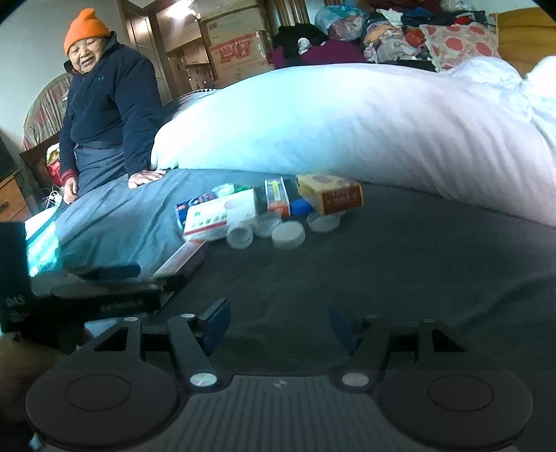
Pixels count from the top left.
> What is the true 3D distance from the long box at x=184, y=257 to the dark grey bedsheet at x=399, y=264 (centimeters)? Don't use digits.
twenty-four centimetres
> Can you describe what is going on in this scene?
A gripper is held over a bed covered with a dark sheet, where a small group of boxes and round items lies near a thick pale quilt. A person in an orange knit hat and dark jacket is at the far left side of the bed. Clothes and other fabrics are piled up in the background.
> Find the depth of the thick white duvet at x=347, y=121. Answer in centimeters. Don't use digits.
thirty-six centimetres
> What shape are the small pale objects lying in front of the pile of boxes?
Small and round
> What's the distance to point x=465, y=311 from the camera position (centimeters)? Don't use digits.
seventeen centimetres
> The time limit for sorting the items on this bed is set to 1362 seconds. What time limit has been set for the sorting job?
1362 seconds
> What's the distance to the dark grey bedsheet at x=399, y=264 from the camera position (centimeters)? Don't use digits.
twenty-three centimetres
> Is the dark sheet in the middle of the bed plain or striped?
Plain
